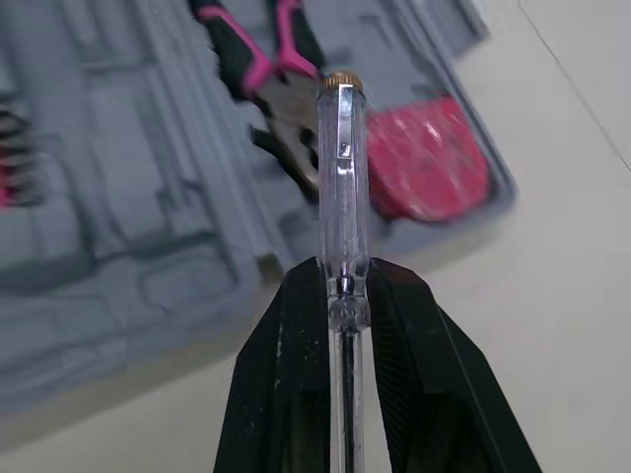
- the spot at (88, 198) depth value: 13.8 cm
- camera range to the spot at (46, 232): 13.0 cm
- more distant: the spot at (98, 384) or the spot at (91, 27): the spot at (91, 27)
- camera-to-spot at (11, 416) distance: 11.9 cm
